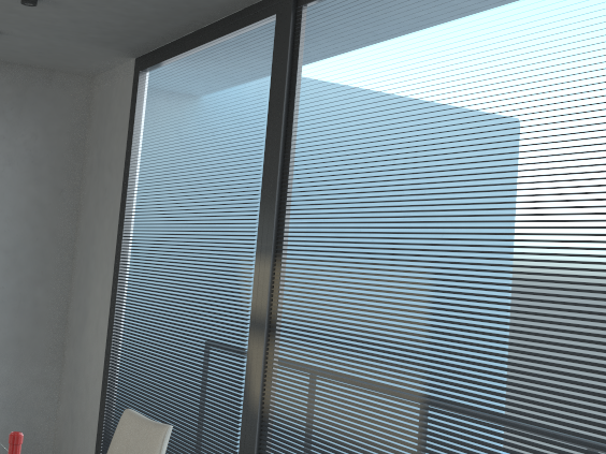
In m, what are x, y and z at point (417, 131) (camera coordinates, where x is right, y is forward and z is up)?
(0.40, 3.30, 0.33)

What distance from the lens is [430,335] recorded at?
10.3 ft

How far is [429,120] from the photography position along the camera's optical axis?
324cm

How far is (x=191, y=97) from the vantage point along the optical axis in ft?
16.7

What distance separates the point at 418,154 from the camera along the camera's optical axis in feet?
10.8

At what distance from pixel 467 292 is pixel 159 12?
2517mm

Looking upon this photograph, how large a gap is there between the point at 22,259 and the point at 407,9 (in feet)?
13.0

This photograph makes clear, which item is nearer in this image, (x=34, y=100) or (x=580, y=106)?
(x=580, y=106)

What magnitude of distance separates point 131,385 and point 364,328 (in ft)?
7.53

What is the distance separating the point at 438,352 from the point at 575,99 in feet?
3.04

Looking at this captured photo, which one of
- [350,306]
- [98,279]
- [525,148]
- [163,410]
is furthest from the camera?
[98,279]

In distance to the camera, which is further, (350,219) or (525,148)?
(350,219)

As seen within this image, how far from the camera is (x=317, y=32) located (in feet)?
12.9

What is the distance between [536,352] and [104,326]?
369 cm

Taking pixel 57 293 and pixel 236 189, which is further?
pixel 57 293

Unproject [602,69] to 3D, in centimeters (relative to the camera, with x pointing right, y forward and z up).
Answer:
(80, 255, 42)

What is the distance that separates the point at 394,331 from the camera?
3.26 metres

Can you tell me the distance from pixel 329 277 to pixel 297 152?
0.57m

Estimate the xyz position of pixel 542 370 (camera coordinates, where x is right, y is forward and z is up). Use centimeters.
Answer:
(65, 265, -39)

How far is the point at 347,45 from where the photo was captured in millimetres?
3751

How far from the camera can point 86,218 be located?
646cm

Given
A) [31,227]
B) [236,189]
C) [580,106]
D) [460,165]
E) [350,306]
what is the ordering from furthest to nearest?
[31,227], [236,189], [350,306], [460,165], [580,106]

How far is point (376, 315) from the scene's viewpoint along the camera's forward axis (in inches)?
134
